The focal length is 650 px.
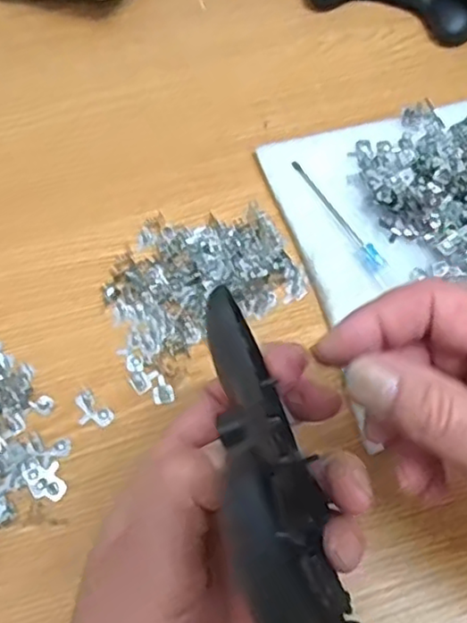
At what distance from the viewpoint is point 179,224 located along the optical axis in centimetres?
37.2

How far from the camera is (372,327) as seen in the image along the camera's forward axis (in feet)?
0.75

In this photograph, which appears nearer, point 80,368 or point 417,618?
point 417,618

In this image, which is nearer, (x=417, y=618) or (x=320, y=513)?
(x=320, y=513)

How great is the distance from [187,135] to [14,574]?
10.30 inches

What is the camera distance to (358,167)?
1.253ft

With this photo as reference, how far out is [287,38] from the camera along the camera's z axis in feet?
1.45

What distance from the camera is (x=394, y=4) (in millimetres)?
451

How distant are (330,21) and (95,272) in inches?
10.00

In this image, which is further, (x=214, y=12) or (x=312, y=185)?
(x=214, y=12)

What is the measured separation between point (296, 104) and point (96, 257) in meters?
0.17

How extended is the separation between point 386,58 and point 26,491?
351mm

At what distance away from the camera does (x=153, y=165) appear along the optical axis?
0.39 m

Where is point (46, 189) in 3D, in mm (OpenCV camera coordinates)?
(-112, -73, 382)

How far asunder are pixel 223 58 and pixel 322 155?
0.11 meters

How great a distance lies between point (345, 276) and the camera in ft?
1.14

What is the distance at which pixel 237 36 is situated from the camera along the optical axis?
44.4cm

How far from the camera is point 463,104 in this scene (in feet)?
1.32

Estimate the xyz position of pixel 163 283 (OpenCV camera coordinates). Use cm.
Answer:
(-3.7, -1.5, 34.6)

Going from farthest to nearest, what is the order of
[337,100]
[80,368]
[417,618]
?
[337,100], [80,368], [417,618]

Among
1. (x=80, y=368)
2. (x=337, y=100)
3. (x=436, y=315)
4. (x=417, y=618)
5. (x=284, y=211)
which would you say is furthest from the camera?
(x=337, y=100)

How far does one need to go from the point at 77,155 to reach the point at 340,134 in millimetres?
163

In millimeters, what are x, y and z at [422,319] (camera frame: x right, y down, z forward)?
(65, 2, 225)
